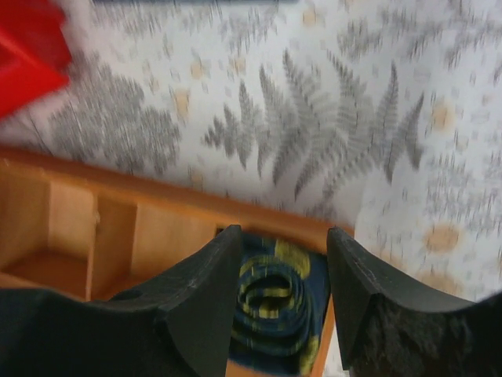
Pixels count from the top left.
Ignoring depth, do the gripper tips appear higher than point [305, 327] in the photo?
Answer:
Yes.
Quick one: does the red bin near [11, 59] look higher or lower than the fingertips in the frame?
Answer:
Higher.
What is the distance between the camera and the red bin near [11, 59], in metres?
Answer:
0.22 meters.
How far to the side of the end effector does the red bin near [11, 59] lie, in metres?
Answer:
0.18 meters to the left.
